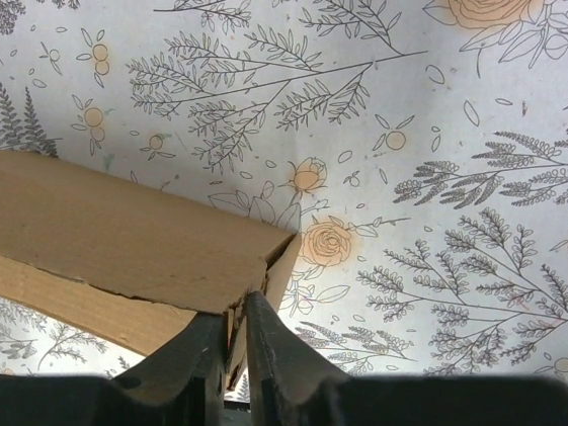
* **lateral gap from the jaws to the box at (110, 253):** 4.3 centimetres to the left
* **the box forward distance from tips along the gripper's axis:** 1.3 centimetres
